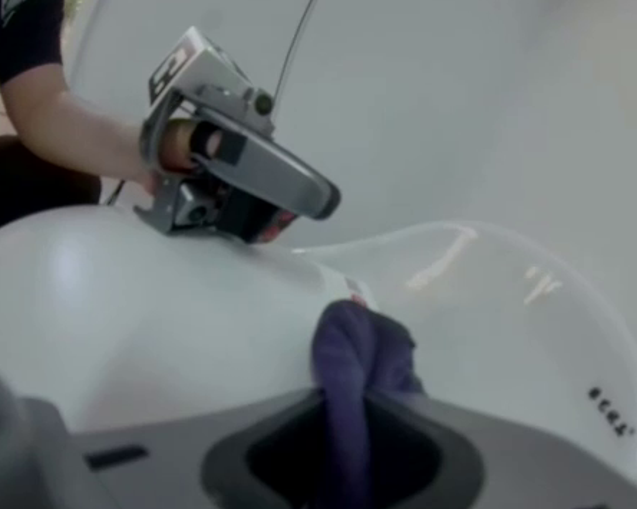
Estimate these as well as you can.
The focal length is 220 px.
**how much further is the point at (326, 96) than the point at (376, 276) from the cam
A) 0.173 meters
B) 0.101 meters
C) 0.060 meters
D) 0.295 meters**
D)

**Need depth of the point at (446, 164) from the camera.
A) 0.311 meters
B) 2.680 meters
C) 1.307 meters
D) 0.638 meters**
D)

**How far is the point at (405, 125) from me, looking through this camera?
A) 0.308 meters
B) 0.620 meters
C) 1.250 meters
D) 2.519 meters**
B)

